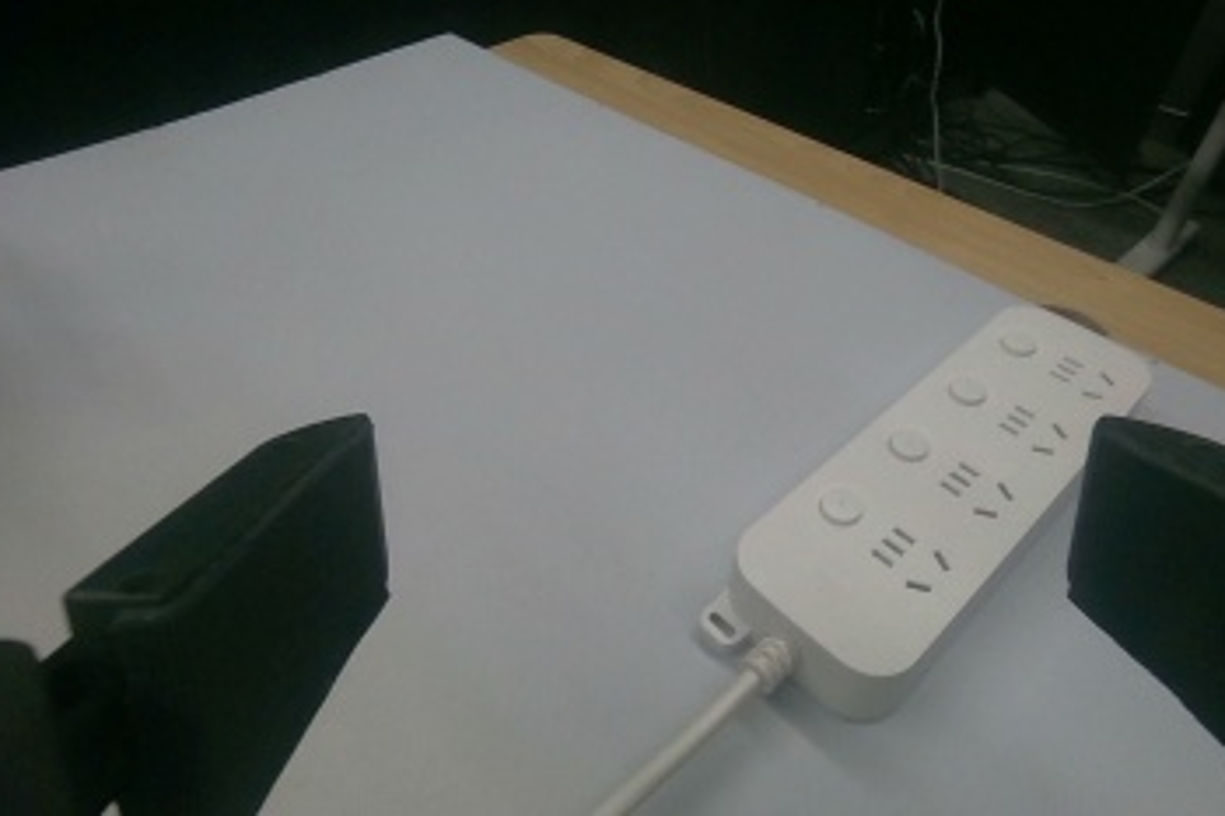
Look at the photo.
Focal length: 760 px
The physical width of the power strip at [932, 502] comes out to 66 millimeters.
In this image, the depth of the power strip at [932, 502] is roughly 266 millimeters.
